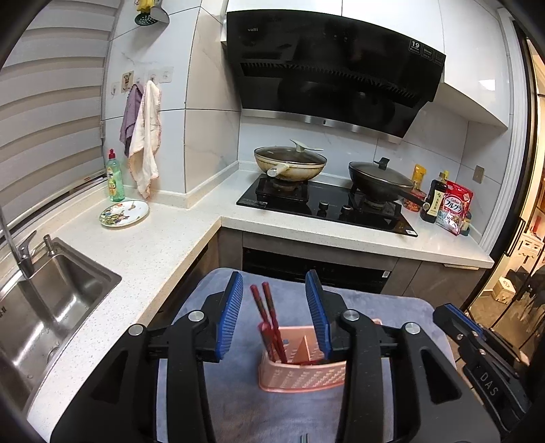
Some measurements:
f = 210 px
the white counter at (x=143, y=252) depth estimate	0.483 m
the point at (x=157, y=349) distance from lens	0.064 m
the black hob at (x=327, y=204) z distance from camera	0.795 m
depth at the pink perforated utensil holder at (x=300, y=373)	0.234 m
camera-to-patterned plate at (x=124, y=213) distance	0.623 m
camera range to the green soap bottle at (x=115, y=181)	0.676 m
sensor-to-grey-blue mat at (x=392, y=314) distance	0.460 m
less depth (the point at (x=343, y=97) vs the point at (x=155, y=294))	The point at (x=155, y=294)
